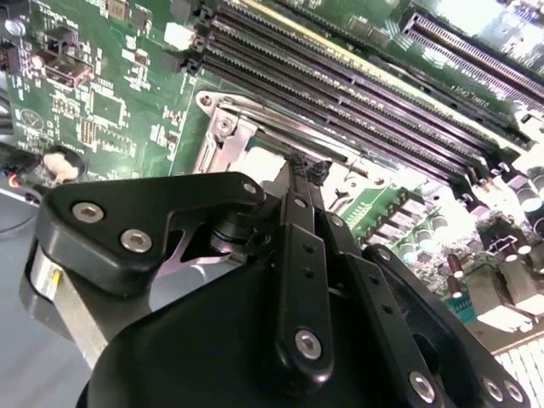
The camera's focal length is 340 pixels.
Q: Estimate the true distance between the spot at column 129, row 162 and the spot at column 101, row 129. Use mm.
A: ~23 mm.
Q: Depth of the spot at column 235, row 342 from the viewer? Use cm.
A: ~6.5 cm.
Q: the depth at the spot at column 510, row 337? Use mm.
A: ~194 mm.
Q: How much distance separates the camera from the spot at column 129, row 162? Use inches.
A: ~7.5 in.
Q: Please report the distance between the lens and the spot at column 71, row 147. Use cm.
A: ~19.0 cm.
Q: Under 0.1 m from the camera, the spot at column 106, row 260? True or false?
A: True.
